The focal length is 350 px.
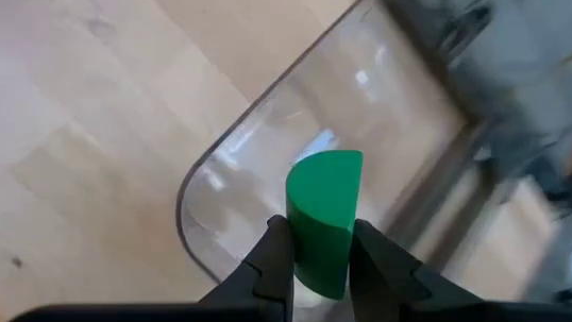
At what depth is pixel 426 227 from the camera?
30.2 centimetres

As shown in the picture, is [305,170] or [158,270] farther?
[158,270]

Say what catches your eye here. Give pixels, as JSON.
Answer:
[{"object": "clear empty bin", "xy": [265, 182]}]

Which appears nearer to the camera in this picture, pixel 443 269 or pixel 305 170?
pixel 305 170

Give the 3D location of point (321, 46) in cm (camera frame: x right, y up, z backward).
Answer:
(3.0, 9.5, -28.8)

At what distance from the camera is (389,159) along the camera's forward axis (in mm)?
308

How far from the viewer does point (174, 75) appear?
0.242 metres

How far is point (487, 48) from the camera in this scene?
1.068 ft

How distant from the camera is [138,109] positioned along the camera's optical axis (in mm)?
232

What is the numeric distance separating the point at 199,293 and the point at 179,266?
0.025 meters

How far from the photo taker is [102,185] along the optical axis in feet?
0.726

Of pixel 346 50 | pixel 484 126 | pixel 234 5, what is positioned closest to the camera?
pixel 234 5

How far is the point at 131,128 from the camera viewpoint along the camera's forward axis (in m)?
0.230

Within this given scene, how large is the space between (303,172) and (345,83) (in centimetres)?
20.0

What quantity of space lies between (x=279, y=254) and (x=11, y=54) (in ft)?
0.735

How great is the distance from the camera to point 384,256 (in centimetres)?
7.7

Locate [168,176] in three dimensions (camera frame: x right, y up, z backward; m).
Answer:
(-0.080, -0.011, -0.237)

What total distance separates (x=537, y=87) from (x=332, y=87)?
0.254 m
